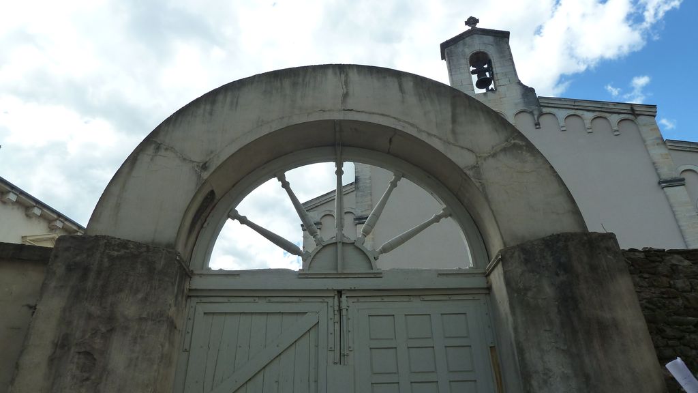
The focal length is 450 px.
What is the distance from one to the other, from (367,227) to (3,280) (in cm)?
294

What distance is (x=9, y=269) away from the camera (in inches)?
137

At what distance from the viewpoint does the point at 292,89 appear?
173 inches

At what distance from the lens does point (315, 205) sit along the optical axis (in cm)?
995

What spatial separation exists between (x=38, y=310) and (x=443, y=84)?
382cm

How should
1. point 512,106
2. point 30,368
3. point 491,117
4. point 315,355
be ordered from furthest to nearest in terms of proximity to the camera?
point 512,106 > point 491,117 > point 315,355 > point 30,368

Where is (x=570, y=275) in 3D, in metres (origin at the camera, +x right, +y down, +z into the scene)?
(1.65, 0.58, 3.38)

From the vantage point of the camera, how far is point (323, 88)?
4418 millimetres

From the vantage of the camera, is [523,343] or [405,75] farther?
[405,75]

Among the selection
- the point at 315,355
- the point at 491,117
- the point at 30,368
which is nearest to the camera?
the point at 30,368

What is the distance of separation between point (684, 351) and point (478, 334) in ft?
4.74

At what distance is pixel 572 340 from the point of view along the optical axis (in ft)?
10.4

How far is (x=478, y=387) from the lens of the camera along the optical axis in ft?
11.6

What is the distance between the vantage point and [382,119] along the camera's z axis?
4.29 metres

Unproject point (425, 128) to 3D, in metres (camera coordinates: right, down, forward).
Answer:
(0.71, -0.63, 4.24)

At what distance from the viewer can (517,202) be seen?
385cm

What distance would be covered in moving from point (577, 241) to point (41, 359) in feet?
12.7

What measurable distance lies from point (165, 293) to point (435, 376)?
2154 mm

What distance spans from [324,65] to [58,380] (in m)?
3.38

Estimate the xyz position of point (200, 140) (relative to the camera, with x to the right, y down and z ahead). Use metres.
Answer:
(-1.34, -0.50, 4.09)

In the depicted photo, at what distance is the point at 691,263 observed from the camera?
143 inches

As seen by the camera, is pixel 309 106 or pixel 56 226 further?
pixel 56 226

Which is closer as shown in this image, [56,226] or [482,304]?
[482,304]
